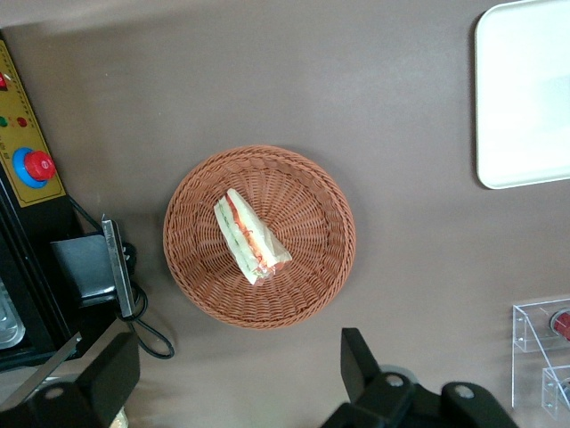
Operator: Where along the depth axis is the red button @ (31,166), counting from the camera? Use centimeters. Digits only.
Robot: 47.7
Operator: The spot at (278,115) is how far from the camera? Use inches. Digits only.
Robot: 20.9
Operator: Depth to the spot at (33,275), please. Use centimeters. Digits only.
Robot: 46.2
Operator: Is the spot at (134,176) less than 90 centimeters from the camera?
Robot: Yes.
